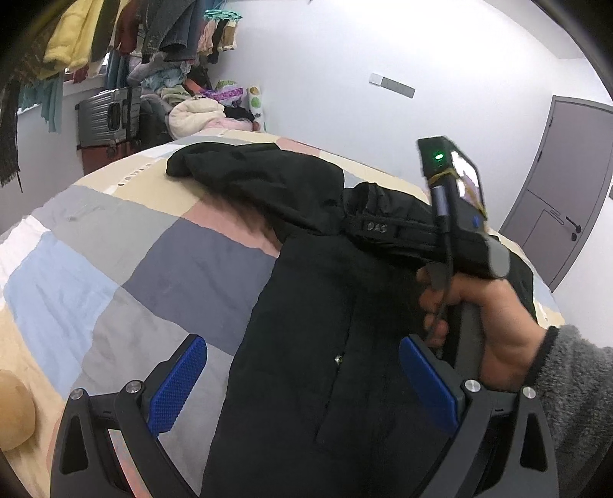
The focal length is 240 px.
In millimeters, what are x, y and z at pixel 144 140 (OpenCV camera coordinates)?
(-1143, -918, 1229)

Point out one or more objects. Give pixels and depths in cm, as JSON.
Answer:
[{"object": "black coat", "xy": [306, 325], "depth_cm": 20.3}, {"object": "bed", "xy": [115, 248], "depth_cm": 26.0}]

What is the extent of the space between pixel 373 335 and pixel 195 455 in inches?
7.68

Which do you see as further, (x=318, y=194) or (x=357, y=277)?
(x=318, y=194)

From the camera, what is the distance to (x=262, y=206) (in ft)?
1.100

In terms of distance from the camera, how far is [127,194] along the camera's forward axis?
0.367 m

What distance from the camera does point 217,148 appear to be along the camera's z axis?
429 mm

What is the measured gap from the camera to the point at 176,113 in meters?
1.243

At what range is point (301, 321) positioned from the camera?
0.670ft

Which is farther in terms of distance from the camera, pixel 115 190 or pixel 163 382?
pixel 115 190

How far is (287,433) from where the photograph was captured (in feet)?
0.414

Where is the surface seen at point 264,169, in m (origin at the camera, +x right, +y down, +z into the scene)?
(-0.062, -0.158, 0.354)

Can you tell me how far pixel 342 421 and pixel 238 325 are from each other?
14.1 cm

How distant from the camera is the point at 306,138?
168.4cm

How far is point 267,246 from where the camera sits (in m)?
0.342

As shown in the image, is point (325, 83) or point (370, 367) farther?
point (325, 83)

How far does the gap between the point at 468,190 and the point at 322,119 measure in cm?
179.0

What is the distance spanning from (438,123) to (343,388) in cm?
191.2
